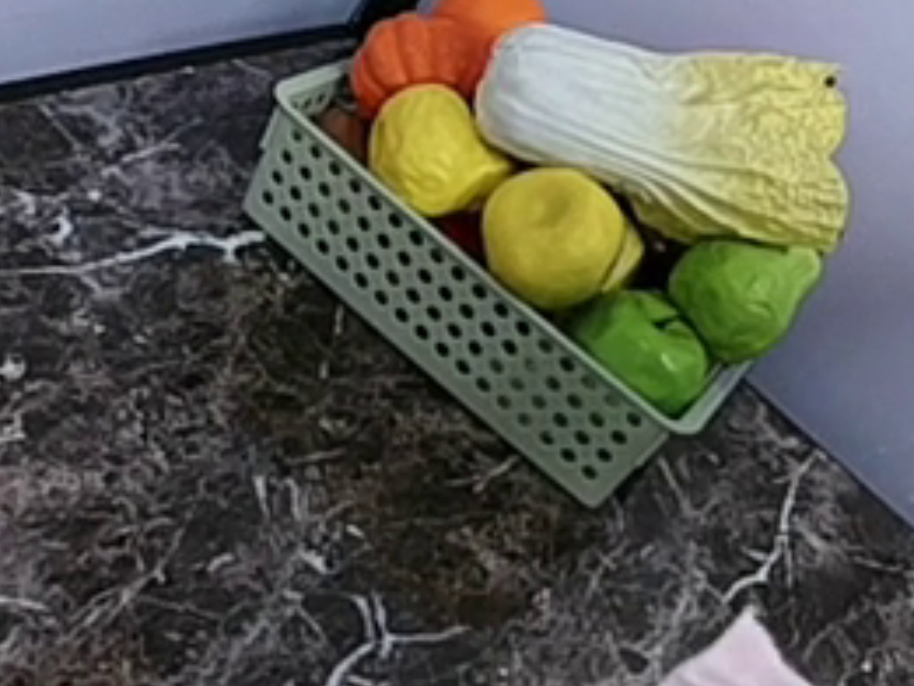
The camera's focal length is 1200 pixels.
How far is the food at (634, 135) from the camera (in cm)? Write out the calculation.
Real span ~ 18.6 cm
Edges: (478, 115), (832, 161)
Span in pixels = sqrt((832 - 478)**2 + (161 - 115)**2) = 357 px
Distance = focal length * real span / span in pixels = 1200 * 18.6 / 357 = 62.5 cm
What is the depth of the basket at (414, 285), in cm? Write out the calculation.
Real span ~ 27.2 cm
Edges: (266, 136), (663, 435)
Span in pixels = sqrt((663 - 266)**2 + (435 - 136)**2) = 497 px
Distance = focal length * real span / span in pixels = 1200 * 27.2 / 497 = 65.7 cm
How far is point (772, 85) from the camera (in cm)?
63.5
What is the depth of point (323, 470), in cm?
56.4
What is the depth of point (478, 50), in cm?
68.6
